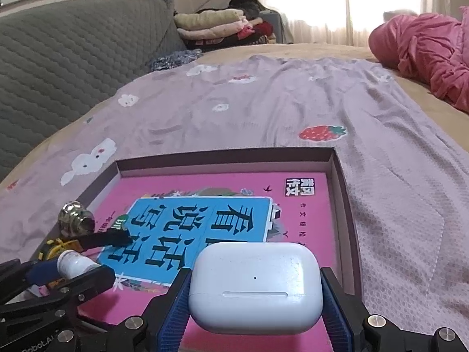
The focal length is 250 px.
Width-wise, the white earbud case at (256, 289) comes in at 5.5 cm.
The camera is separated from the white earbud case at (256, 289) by 9.6 cm.
